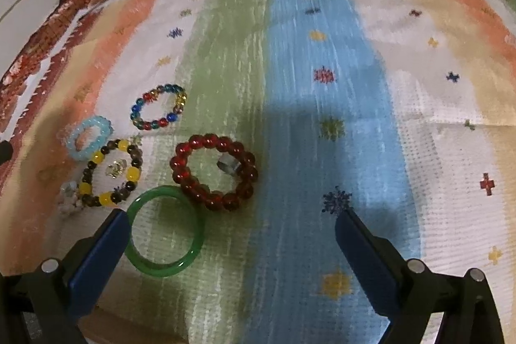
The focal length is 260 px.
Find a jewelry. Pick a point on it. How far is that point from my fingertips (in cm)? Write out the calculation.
Where the fingertips would meet: at (236, 212), depth ≈ 12.9 cm
Jewelry: at (198, 193), depth ≈ 19.5 cm
Ahead = object depth − fingertip depth = 19.5 − 12.9 = 6.6 cm
Right of the fingertips ≈ -2.9 cm
Down from the fingertips ≈ 0.3 cm
Total distance = √(ahead² + right² + down²) = √(6.6² + (-2.9)² + 0.3²) = 7.2 cm
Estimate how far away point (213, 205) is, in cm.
18.8
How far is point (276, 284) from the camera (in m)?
0.149
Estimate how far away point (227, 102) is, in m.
0.242
